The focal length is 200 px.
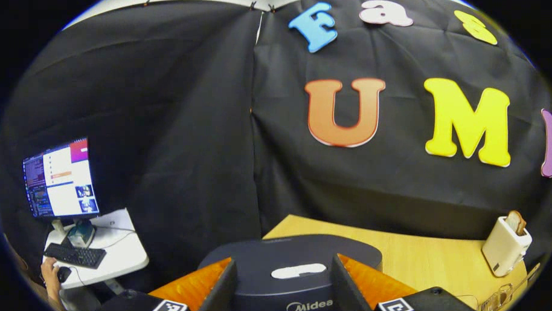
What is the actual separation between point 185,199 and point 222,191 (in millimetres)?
182

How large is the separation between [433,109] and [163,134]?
0.992 meters

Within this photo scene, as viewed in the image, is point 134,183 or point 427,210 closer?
point 427,210

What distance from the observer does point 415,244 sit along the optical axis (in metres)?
0.444

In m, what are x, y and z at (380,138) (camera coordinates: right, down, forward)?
(0.345, -0.073, 0.571)

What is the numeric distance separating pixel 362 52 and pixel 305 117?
37.8 cm

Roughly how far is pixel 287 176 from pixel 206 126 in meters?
0.431

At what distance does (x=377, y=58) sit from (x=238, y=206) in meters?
0.942

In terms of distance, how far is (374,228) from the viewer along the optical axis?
0.606 metres

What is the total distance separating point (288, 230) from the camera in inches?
25.62

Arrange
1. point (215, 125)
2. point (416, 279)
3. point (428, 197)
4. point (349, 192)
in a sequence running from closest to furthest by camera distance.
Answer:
point (416, 279)
point (428, 197)
point (349, 192)
point (215, 125)

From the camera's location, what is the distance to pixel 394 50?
488 millimetres

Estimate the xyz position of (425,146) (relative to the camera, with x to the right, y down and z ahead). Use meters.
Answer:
(0.464, -0.050, 0.470)

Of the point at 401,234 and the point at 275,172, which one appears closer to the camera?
the point at 401,234

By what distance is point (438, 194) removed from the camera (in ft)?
1.449

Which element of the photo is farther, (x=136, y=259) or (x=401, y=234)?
(x=401, y=234)

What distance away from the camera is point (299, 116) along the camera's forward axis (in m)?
0.762

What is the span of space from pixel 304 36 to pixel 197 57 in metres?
0.488

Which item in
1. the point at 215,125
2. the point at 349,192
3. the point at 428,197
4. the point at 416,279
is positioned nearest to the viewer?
the point at 416,279

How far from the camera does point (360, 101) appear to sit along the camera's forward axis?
0.609 metres

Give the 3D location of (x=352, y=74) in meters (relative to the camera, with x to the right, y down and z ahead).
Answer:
(0.273, -0.353, 0.617)

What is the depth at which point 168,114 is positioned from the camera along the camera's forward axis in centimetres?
70.6

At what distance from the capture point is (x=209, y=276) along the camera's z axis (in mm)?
101
